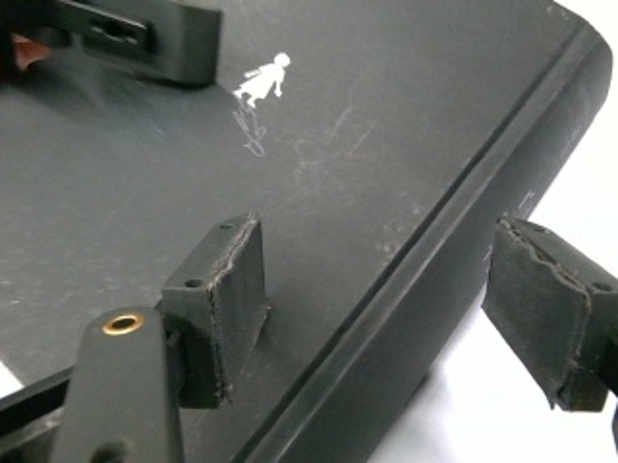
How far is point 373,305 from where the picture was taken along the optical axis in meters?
0.095

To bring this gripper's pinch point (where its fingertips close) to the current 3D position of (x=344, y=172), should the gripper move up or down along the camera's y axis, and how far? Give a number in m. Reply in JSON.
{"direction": "up", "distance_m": 0.026}

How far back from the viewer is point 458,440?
0.118 metres

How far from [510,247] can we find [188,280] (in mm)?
65

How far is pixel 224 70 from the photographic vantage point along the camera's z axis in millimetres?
149

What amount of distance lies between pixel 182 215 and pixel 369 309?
0.068 m

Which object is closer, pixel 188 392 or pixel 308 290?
pixel 188 392

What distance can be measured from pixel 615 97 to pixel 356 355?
7.17 inches

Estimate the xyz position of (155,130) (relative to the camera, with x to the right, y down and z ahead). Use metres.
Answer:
(-0.051, -0.034, 0.143)

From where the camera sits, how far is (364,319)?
94 millimetres

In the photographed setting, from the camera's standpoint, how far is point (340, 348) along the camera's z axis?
0.302 feet

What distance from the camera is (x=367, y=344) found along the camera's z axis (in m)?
0.091

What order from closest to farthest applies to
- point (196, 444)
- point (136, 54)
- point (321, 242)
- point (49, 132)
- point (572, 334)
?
point (572, 334)
point (196, 444)
point (321, 242)
point (136, 54)
point (49, 132)

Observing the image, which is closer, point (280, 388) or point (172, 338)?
point (172, 338)

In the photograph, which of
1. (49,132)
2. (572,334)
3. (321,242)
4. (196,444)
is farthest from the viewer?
(49,132)

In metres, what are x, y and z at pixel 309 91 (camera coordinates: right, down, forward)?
(0.001, -0.048, 0.143)

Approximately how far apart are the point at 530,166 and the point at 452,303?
0.051m

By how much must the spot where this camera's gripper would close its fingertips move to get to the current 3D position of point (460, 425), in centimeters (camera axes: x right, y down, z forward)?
(2.7, 4.9, 1.0)

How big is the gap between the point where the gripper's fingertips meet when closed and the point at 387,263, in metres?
0.011

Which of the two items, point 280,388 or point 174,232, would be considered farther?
point 174,232

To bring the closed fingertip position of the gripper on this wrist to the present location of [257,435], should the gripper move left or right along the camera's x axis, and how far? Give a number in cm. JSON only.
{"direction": "left", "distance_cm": 2.8}

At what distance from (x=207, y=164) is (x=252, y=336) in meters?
0.064

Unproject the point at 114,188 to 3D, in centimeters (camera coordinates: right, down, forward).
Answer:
(-6.1, -1.4, 13.7)

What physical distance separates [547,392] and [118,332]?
74 mm

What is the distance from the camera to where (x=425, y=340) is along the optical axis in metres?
0.105

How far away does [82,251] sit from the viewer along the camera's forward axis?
0.444 feet

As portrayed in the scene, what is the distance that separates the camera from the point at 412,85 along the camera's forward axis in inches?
5.52
